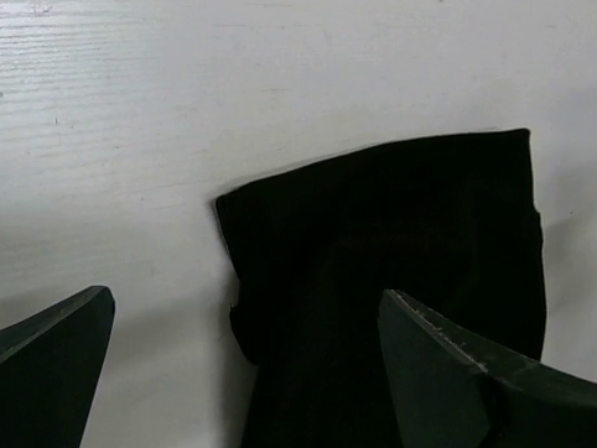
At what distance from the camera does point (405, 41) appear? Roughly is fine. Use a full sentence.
Judging by eye, point (405, 41) is 31 cm from the camera.
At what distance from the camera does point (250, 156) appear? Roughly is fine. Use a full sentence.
Judging by eye, point (250, 156) is 25 cm from the camera.
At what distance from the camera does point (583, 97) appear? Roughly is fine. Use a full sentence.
Judging by eye, point (583, 97) is 46 cm from the camera.
